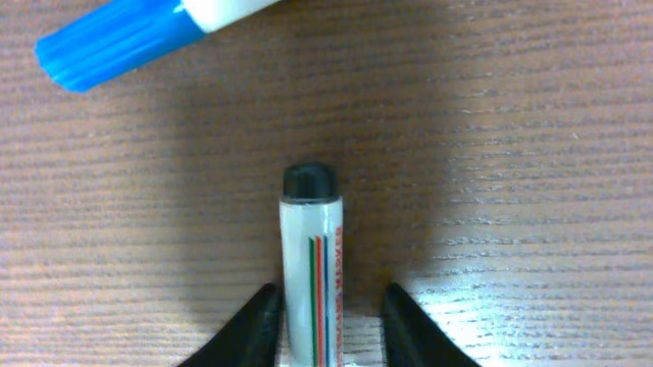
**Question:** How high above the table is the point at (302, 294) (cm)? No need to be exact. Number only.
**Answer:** 2

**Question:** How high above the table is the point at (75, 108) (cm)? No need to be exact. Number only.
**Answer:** 0

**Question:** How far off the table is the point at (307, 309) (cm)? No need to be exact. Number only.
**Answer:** 2

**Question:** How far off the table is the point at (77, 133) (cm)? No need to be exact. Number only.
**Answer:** 0

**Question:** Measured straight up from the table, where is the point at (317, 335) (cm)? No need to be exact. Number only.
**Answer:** 2

